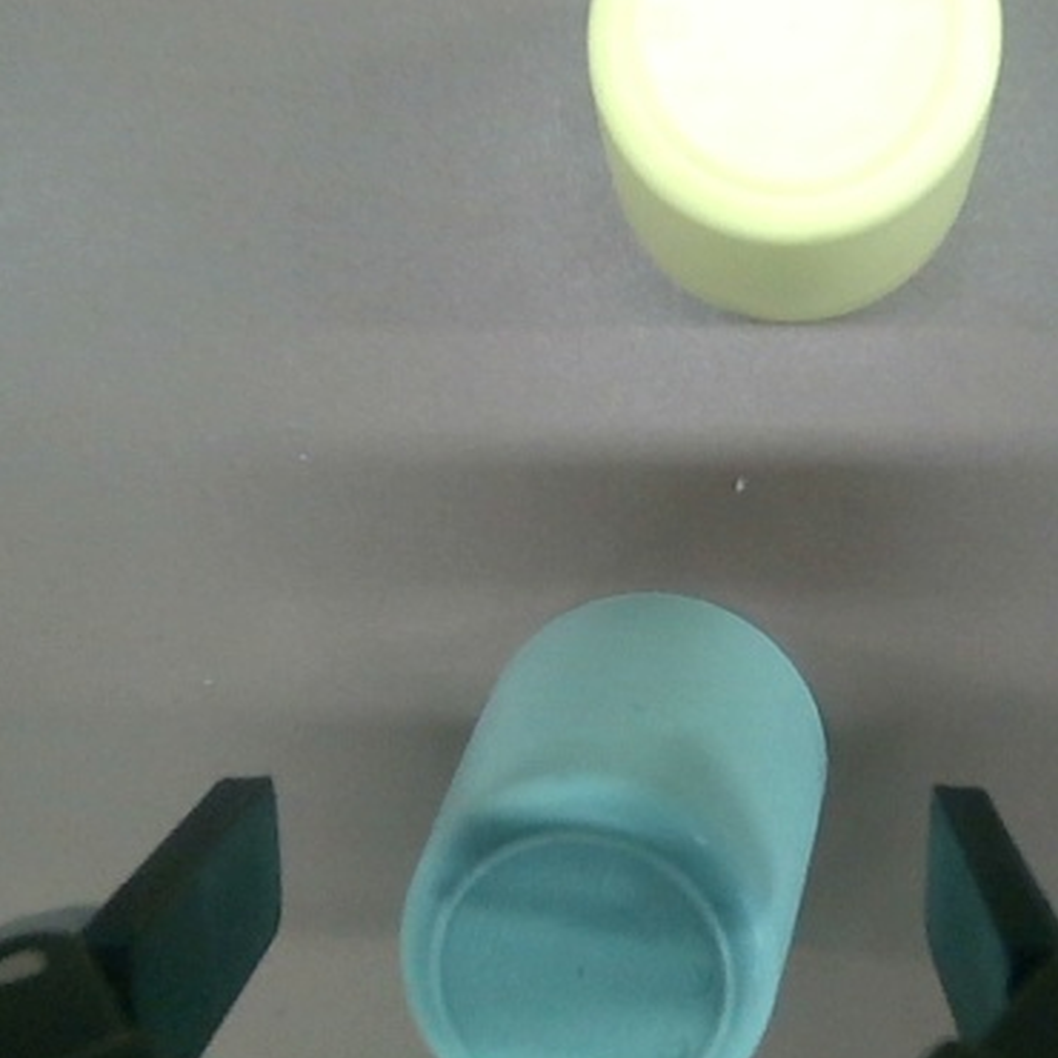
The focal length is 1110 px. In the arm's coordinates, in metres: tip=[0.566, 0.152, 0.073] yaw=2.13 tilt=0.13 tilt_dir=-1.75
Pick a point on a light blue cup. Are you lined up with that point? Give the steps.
Light blue cup: at (613, 864)
Spot straight below the gripper: (614, 813)
Offset right in the picture ≈ 0.001 m
Offset up in the picture ≈ -0.004 m
Picture right, in the arm's axes = (cos(yaw), sin(yaw)) = (cos(2.13), sin(2.13)) = (-0.531, 0.848)
Picture up, in the arm's axes = (-sin(yaw), cos(yaw)) = (-0.848, -0.531)
Move = offset right × picture right + offset up × picture up = 0.001 × (-0.531, 0.848) + (-0.004) × (-0.848, -0.531) = (0.003, 0.003) m
Target = tip + move = (0.566, 0.152) + (0.003, 0.003) = (0.569, 0.155) m
Length of the move = √(0.003² + 0.003²) = 0.004 m
Lined up (within 0.02 m)? 0.004 < 0.02, so yes
